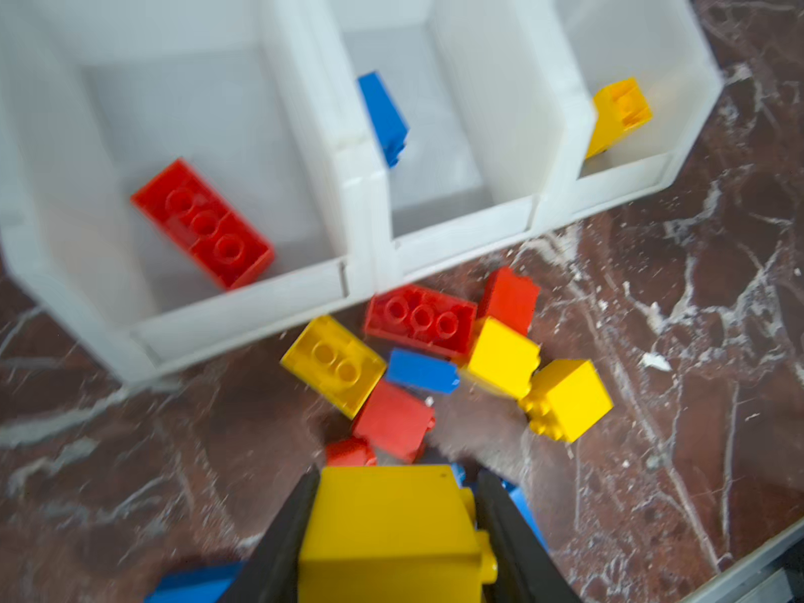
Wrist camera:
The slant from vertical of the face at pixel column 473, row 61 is 1 deg.
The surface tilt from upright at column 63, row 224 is 4 deg.
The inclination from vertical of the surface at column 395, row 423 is 89 deg.
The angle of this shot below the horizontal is 73 deg.
